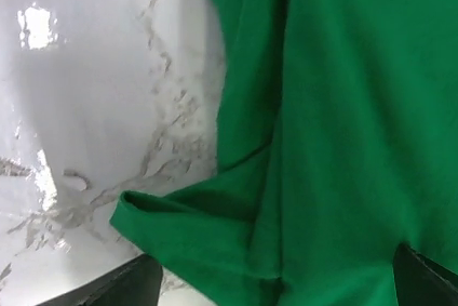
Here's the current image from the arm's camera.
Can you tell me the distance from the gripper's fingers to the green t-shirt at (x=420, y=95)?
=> It measures 7.2 cm.
